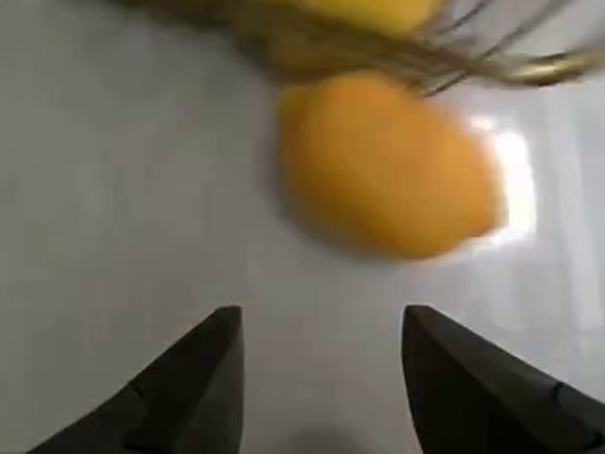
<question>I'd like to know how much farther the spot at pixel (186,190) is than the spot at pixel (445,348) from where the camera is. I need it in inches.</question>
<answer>5.8 inches</answer>
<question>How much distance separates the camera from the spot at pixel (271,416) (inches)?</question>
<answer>8.9 inches</answer>
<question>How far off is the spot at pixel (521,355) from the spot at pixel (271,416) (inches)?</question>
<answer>3.8 inches</answer>
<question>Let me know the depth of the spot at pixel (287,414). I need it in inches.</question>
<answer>8.9 inches</answer>
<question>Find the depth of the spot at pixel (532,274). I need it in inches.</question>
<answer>8.9 inches</answer>
